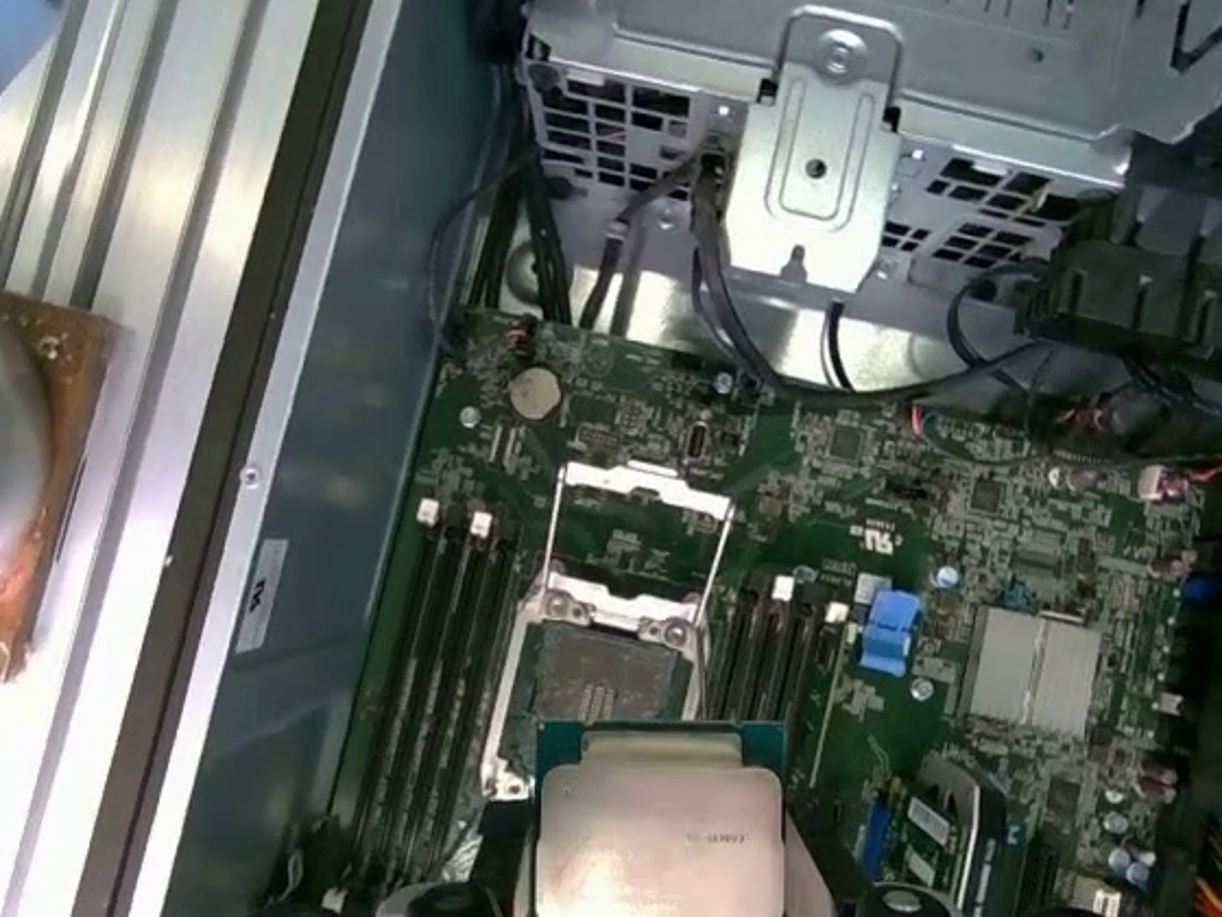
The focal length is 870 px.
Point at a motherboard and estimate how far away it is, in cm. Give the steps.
Position in the image: (640, 536)
Edge pixels: (381, 599), (1167, 653)
Apparent span = √((1167 − 381)² + (653 − 599)²) = 788 px
Actual span ≈ 30.4 cm
Distance = focal length × actual span ÷ apparent span = 870 × 30.4 ÷ 788 = 33.6 cm
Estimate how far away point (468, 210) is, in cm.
33.8
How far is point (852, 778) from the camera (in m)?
0.329
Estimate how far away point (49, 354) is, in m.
0.356
